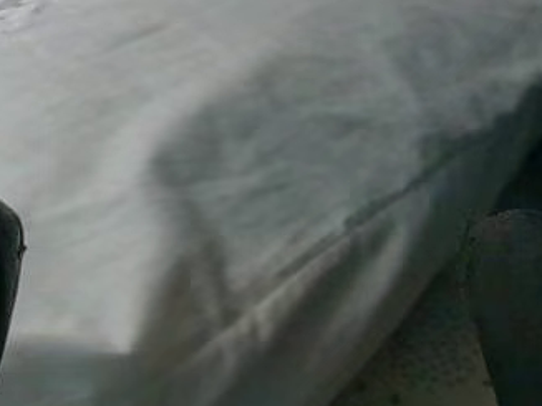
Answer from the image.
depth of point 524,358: 9.0 cm.
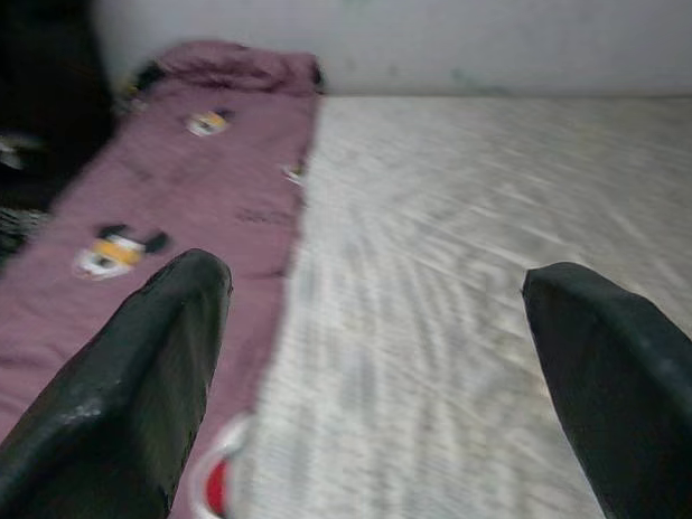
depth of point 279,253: 69.5 cm.
